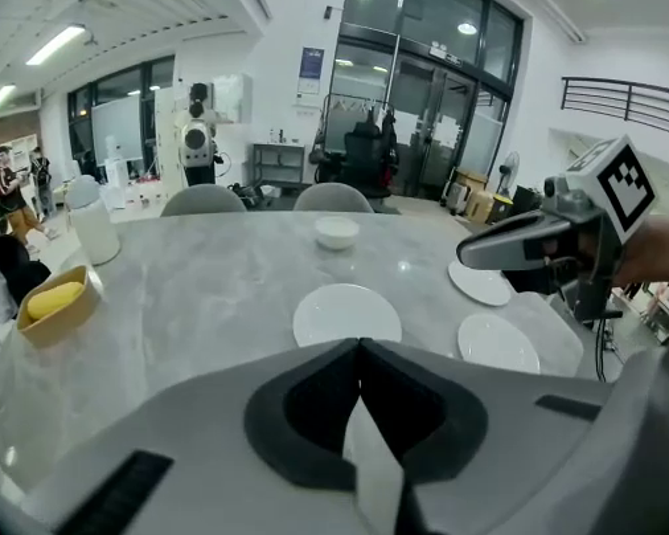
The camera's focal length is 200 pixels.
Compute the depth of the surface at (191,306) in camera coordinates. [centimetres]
about 28.5 centimeters
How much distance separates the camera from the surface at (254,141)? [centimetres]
about 251.6 centimeters
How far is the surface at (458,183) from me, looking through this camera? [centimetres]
about 293.0 centimeters
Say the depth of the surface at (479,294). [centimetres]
about 36.1 centimeters
